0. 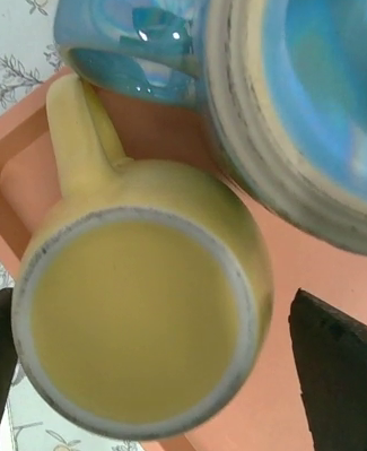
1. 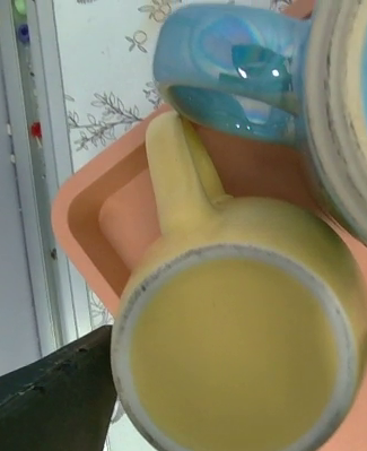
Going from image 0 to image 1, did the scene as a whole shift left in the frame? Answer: no
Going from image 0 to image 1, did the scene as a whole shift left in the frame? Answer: no
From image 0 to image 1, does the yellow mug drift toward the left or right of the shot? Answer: right
